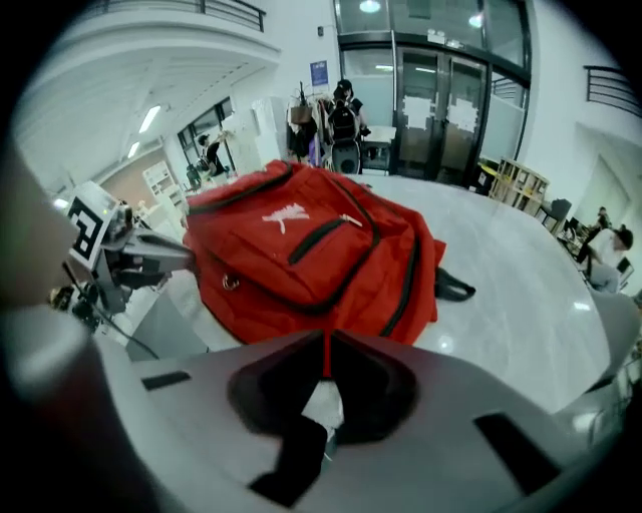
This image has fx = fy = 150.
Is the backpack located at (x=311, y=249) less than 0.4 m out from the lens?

yep

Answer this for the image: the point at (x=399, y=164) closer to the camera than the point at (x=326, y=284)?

nope

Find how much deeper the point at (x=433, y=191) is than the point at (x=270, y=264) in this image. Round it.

~0.25 m

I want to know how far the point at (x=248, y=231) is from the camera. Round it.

~0.19 m

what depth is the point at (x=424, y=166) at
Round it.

~2.42 m

